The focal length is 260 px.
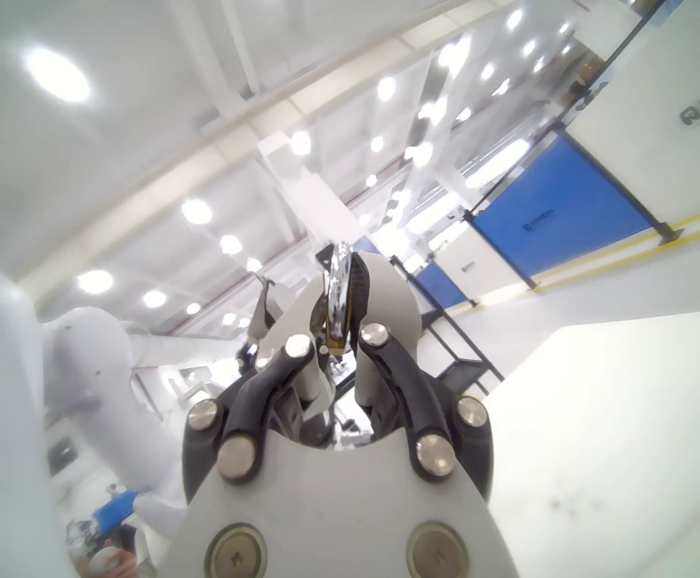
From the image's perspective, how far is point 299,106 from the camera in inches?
97.00

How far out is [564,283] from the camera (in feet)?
8.01

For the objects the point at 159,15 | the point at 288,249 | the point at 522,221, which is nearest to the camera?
the point at 159,15

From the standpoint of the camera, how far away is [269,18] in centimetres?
204.2

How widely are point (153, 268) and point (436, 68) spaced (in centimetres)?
448.0

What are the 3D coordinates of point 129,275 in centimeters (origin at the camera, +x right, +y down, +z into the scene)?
(-259.2, -3.1, 305.1)

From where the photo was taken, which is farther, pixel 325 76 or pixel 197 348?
pixel 197 348

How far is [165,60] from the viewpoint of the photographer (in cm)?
186.8

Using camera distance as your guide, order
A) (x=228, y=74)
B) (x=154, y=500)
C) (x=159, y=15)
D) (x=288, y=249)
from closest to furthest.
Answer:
(x=154, y=500) < (x=159, y=15) < (x=228, y=74) < (x=288, y=249)

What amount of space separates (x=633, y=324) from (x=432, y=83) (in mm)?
4222

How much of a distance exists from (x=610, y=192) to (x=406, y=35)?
244.5cm

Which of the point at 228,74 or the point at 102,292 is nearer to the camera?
the point at 228,74

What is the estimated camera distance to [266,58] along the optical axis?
229.9cm

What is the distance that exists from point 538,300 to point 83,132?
4.29 meters

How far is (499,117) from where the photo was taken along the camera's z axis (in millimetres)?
4677

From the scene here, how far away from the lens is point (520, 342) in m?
2.17

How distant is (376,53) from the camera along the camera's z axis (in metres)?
2.57

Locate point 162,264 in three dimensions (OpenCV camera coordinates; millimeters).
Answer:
(-2327, -171, 3265)

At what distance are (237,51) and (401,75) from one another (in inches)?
75.03

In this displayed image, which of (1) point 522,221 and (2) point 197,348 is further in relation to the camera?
(2) point 197,348

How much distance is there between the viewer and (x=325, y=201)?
2699 millimetres

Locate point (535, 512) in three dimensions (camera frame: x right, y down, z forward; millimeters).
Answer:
(218, 271, 279)

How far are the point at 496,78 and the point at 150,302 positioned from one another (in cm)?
616.5
